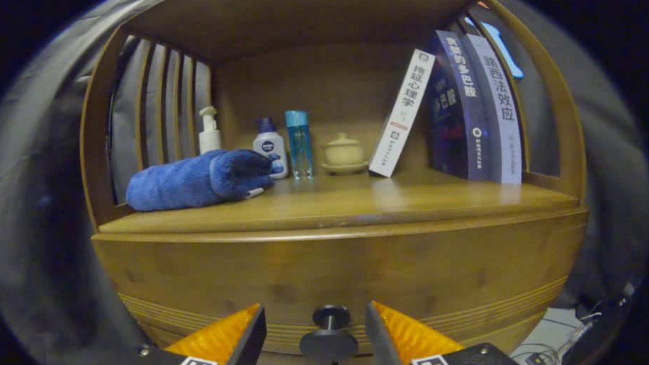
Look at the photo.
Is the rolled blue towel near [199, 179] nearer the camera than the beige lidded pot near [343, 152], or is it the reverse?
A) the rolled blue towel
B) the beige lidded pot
A)
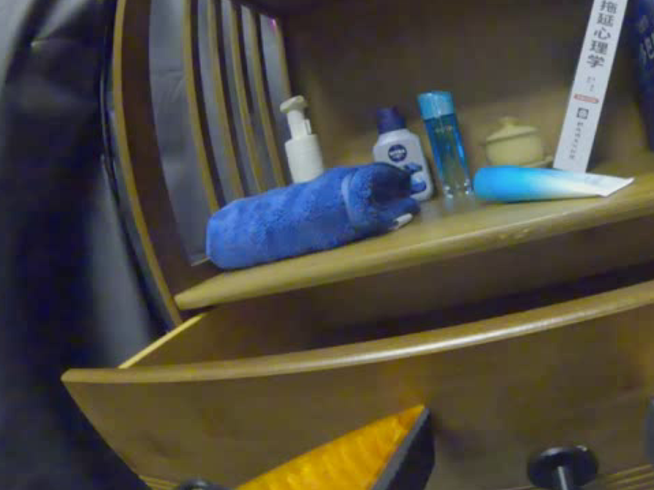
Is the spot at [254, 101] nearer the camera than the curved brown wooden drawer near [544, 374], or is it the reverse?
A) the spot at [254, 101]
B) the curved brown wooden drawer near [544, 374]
B)
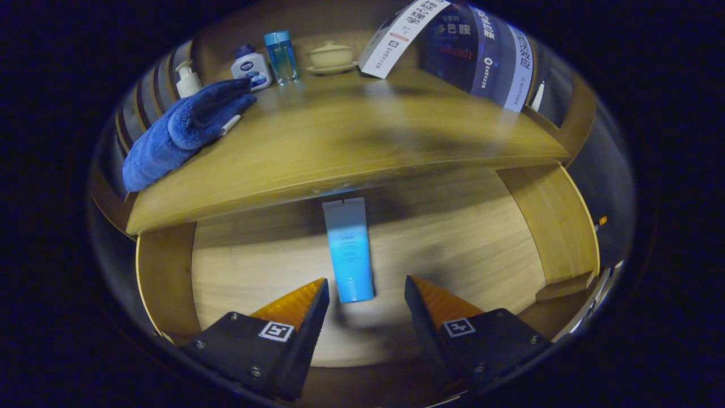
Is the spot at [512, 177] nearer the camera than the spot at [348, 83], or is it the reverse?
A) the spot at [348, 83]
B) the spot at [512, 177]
A)
